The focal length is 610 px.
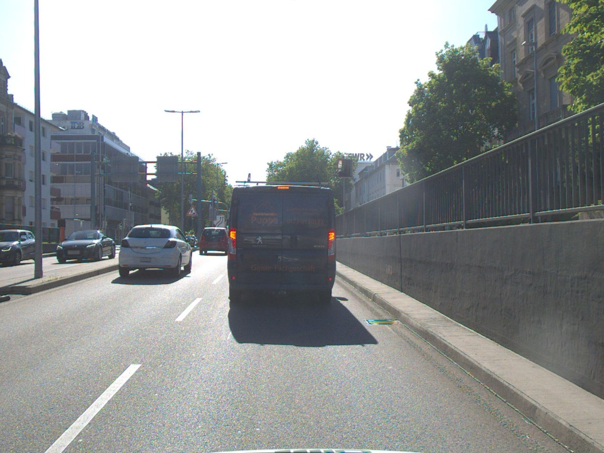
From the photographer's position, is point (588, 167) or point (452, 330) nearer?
point (588, 167)

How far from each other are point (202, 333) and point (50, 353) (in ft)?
6.99

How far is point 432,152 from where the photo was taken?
41.1 metres

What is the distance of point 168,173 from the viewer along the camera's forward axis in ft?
163

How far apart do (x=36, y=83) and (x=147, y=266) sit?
513 centimetres

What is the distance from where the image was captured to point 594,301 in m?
5.16

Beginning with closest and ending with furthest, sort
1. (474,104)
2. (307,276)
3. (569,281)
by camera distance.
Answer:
1. (569,281)
2. (307,276)
3. (474,104)

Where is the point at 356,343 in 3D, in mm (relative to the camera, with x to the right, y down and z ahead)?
(703, 1451, 7975)

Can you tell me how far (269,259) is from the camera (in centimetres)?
1101

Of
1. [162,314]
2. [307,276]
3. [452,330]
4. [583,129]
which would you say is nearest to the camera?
[583,129]

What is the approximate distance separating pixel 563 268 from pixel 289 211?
5927mm

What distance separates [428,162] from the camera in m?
40.6

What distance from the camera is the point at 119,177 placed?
162ft

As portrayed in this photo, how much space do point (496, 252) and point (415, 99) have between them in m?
36.1

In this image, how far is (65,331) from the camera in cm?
847

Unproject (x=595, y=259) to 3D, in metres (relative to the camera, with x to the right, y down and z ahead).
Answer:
(2.44, 0.26, 5.11)

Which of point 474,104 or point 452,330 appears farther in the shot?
point 474,104

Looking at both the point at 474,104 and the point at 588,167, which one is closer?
the point at 588,167

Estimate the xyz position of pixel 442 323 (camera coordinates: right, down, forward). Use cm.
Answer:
(197, 130, 859)

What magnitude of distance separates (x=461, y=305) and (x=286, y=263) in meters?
3.43

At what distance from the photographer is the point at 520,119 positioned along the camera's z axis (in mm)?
38086

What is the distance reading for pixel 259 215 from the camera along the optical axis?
10997mm

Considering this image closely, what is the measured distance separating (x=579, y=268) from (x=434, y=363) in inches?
83.1
